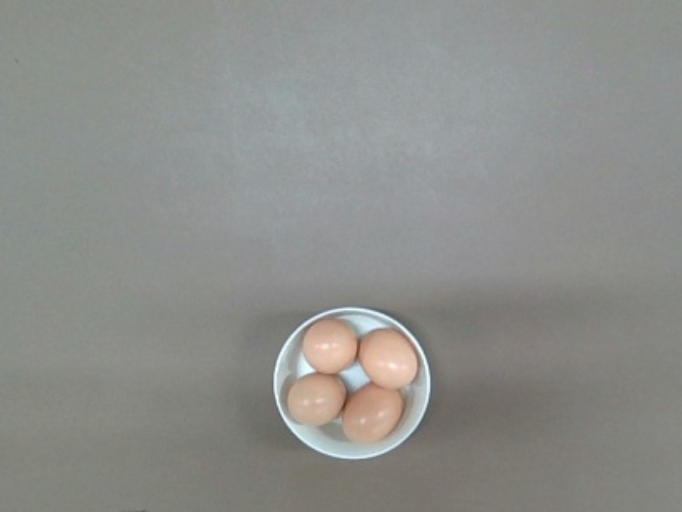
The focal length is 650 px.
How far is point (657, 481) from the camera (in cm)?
55.3
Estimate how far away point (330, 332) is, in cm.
48.4
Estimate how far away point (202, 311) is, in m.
0.531
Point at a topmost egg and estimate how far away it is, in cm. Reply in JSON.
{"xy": [329, 342], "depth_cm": 48.1}
